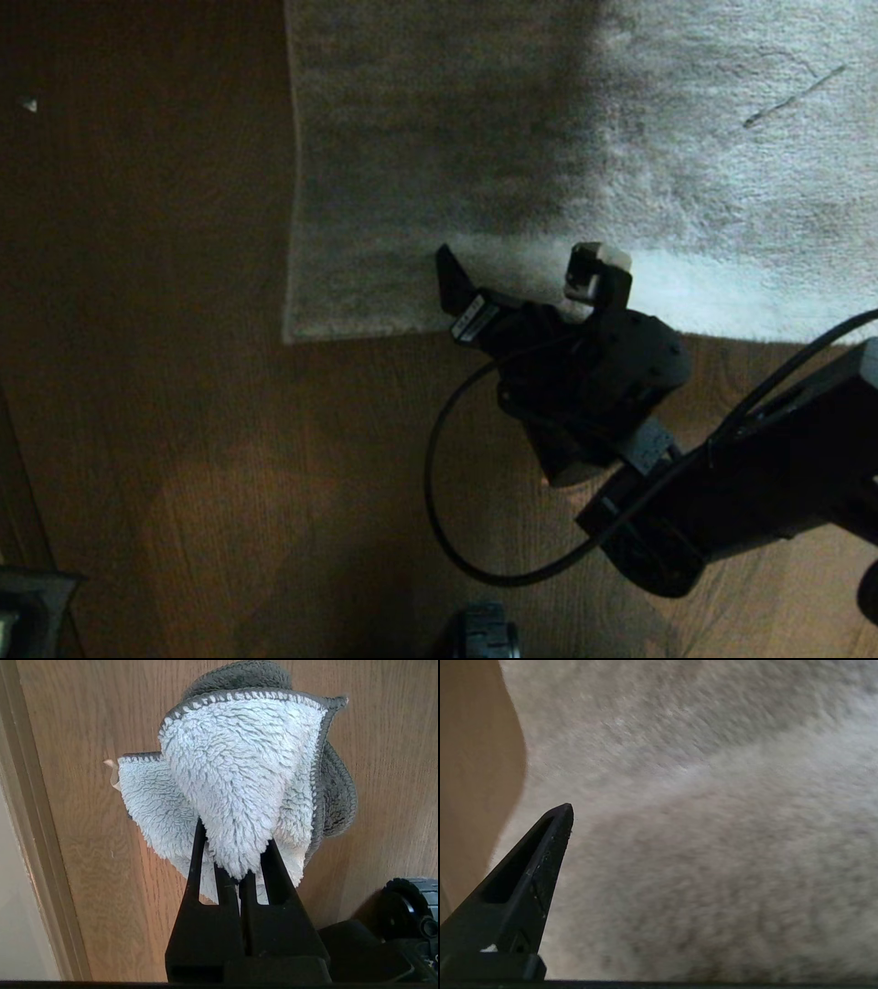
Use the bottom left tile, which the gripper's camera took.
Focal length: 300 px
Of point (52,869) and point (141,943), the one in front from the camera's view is point (52,869).
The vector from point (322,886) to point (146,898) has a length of 0.330 meters.
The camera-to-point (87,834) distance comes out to 0.499 meters.
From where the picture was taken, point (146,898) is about 0.561 meters away.
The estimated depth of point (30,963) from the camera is 0.469 meters.
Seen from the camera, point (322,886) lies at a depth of 0.547 meters.
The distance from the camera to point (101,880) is 0.542 meters.
